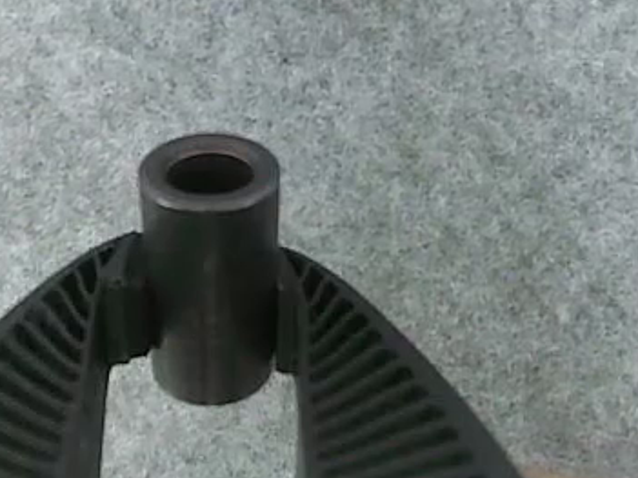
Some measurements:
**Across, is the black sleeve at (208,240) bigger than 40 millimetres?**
no

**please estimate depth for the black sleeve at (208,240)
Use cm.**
11.1 centimetres

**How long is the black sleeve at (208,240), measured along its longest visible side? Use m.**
0.043 metres

